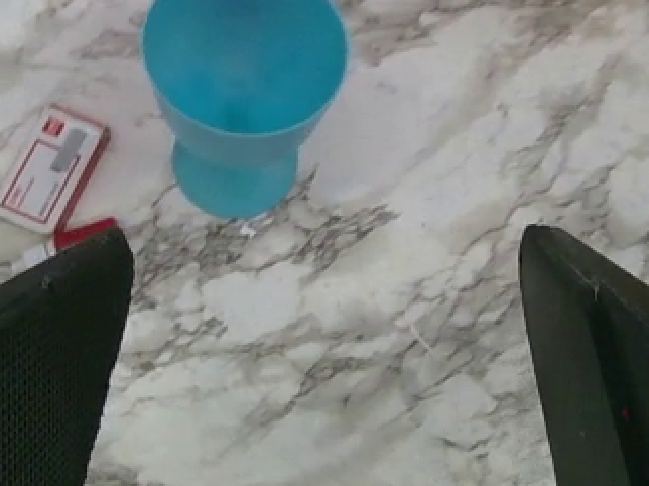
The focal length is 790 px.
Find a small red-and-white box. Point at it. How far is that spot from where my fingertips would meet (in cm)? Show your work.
Where the fingertips would meet: at (325, 244), depth ≈ 14.9 cm
Small red-and-white box: at (59, 156), depth ≈ 44.6 cm
Ahead = object depth - fingertip depth = 44.6 - 14.9 = 29.7 cm
Right of the fingertips ≈ -16.5 cm
Down from the fingertips ≈ -1.3 cm
Straight-line distance = sqrt(ahead^2 + right^2 + down^2) = sqrt(29.7^2 + (-16.5)^2 + (-1.3)^2) = 34.0 cm
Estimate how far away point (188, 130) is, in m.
0.324
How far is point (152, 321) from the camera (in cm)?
44.2
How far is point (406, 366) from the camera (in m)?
0.459
